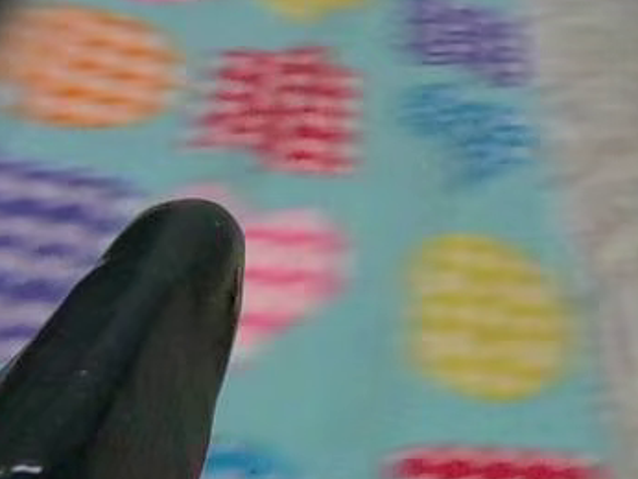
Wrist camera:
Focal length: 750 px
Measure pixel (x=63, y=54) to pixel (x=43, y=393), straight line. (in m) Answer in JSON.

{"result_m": 0.369}

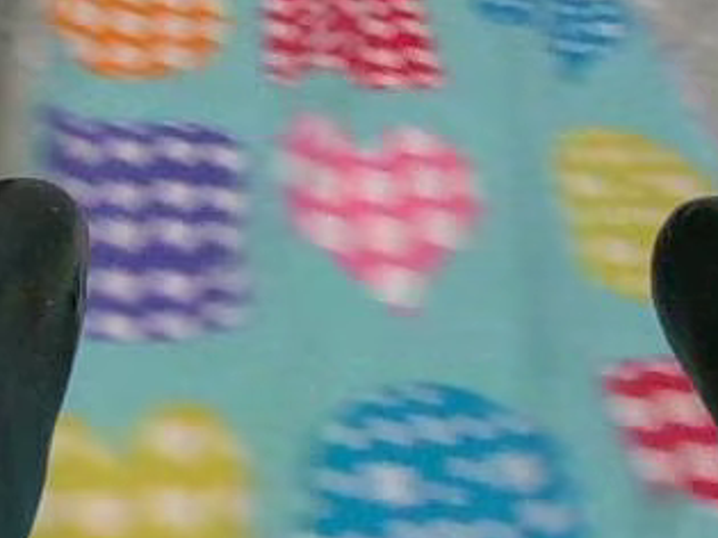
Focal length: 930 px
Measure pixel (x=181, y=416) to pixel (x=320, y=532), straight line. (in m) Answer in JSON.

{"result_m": 0.054}

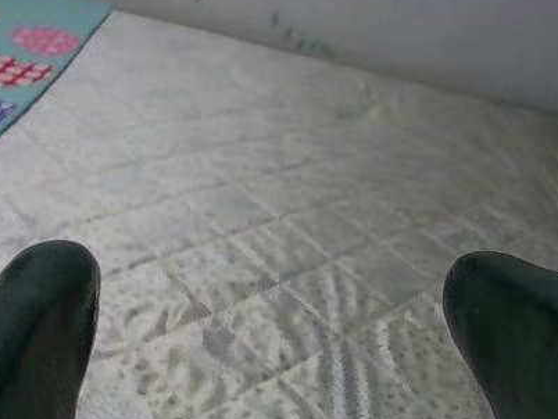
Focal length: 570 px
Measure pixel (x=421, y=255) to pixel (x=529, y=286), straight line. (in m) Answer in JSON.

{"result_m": 0.477}

